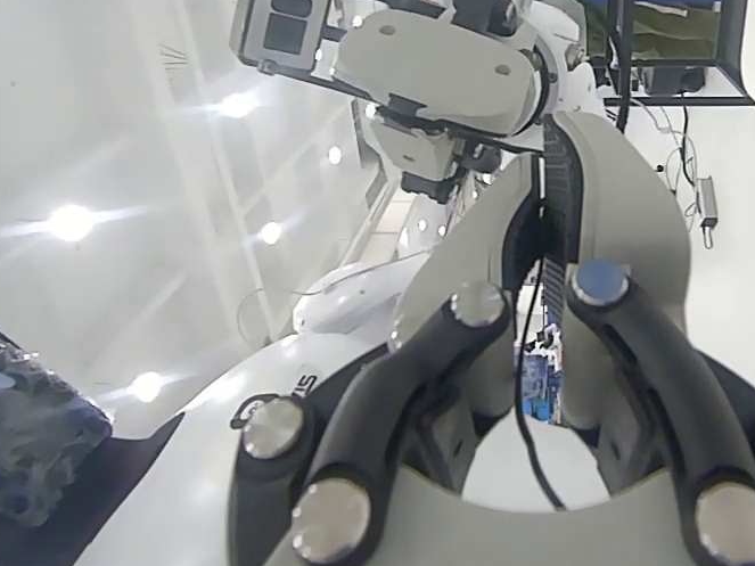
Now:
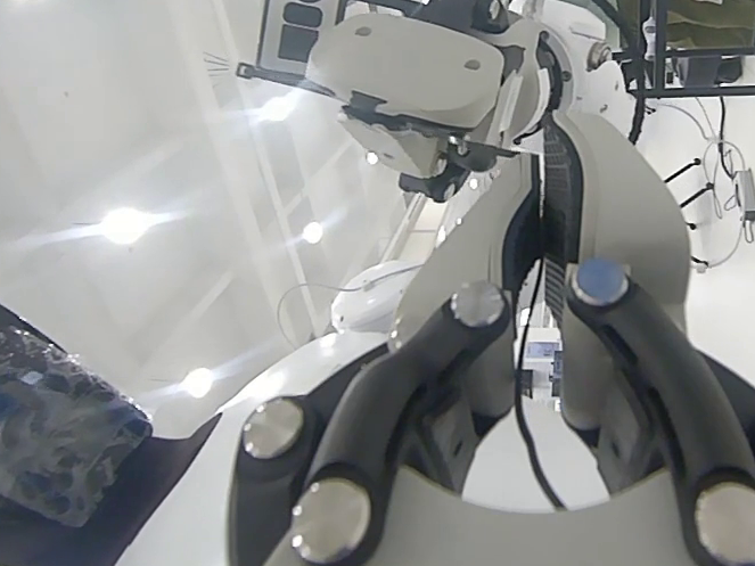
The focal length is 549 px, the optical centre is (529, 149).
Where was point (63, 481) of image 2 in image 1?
[21, 480]
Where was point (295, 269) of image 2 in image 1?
[251, 270]
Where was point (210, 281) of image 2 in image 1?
[162, 281]
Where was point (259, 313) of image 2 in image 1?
[213, 315]
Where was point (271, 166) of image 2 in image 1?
[230, 164]
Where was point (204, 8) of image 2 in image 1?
out of view
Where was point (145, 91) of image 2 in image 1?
[98, 83]
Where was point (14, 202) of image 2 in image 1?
out of view
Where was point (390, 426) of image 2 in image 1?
on the gripper
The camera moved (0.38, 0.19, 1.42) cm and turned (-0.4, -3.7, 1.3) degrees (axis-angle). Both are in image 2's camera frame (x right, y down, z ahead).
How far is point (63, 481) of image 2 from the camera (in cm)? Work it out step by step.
In image 1: (21, 480)
Lens distortion: too large to triangulate
Depth by eye ~ 37.1 cm
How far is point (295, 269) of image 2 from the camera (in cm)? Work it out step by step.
In image 1: (251, 270)
Lens distortion: too large to triangulate
Depth by eye ~ 521.8 cm
